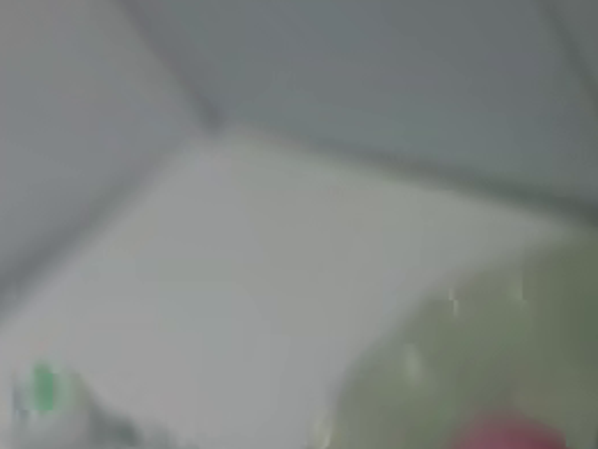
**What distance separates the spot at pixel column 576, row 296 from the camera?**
roughly 0.591 metres

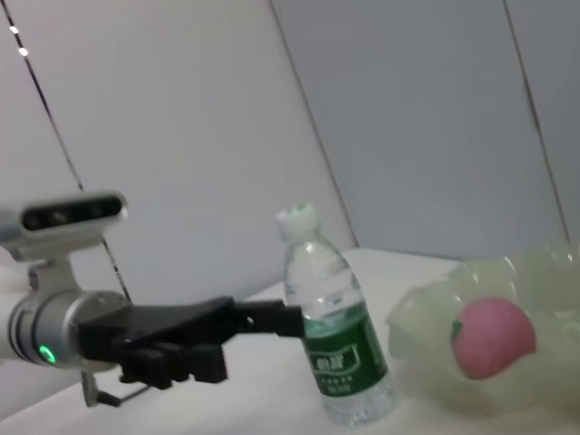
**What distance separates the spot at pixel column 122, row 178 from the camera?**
roughly 0.858 metres

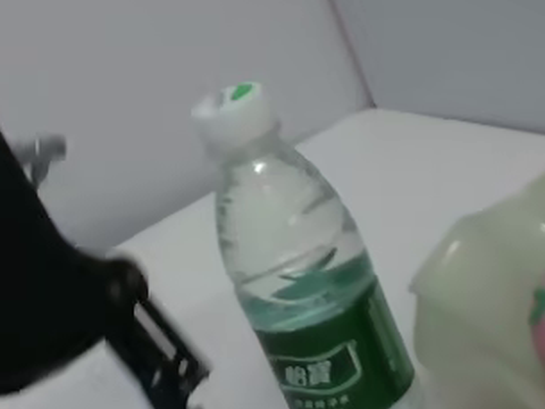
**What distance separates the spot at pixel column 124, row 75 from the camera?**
roughly 0.878 metres

